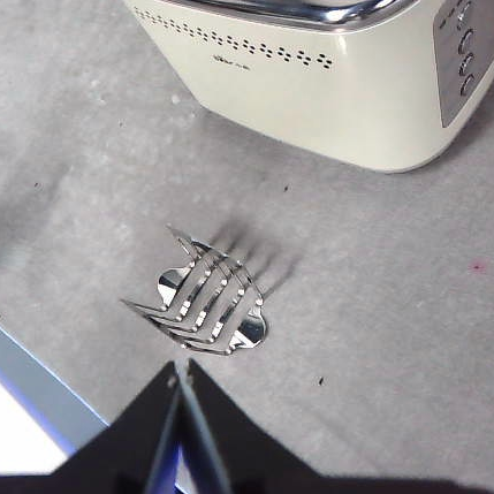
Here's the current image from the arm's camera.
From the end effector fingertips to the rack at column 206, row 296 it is 327 mm.
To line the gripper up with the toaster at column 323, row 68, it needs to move 80 mm right.
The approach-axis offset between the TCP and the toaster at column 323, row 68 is 216 mm.
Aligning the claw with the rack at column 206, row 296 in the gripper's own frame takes 21 mm right and 109 mm down.
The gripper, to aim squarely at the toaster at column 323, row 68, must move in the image up.
